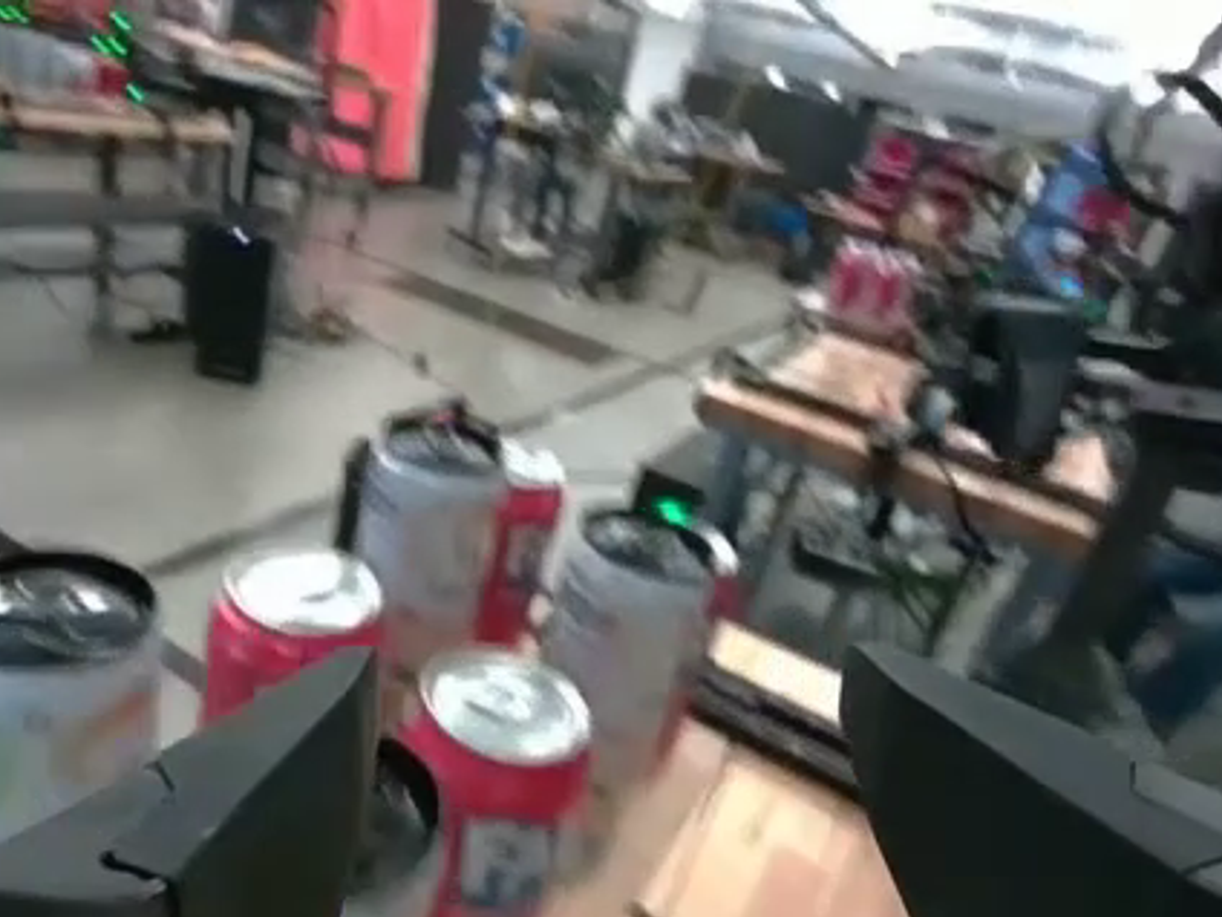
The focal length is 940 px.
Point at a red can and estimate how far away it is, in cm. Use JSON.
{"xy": [295, 609], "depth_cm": 32.0}
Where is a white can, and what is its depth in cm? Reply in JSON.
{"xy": [41, 658], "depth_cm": 22.1}
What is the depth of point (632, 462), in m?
3.67
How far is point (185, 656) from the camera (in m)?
2.04
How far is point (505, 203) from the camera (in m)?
5.80
